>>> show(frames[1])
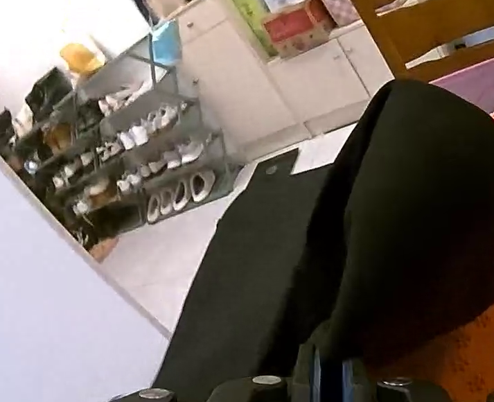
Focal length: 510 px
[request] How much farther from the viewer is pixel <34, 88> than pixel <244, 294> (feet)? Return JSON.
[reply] {"answer_ft": 8.1}
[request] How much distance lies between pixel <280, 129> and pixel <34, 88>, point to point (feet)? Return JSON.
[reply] {"answer_ft": 4.9}
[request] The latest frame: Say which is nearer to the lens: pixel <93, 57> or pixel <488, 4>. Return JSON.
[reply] {"answer": "pixel <488, 4>"}
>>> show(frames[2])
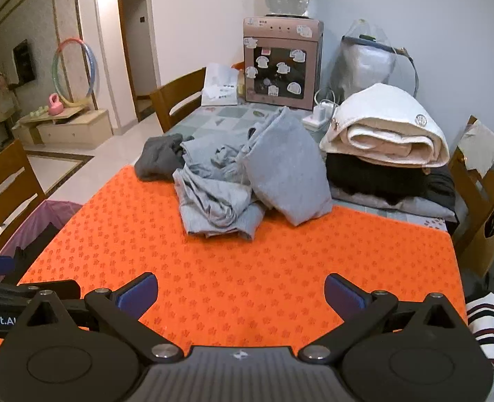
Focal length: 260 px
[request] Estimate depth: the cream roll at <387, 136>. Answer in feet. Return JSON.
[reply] {"answer_ft": 1.3}
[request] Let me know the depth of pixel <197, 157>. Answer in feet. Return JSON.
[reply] {"answer_ft": 1.8}
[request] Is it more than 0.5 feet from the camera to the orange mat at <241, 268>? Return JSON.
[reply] {"answer": true}
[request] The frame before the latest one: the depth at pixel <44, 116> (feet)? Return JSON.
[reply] {"answer_ft": 9.6}
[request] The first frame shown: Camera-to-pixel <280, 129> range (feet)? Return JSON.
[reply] {"answer_ft": 8.8}
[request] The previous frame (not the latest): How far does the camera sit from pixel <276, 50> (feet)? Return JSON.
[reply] {"answer_ft": 8.0}
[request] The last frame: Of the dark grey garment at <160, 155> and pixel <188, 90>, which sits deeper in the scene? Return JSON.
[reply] {"answer": "pixel <188, 90>"}
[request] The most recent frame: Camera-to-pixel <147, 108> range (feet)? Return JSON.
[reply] {"answer_ft": 10.7}
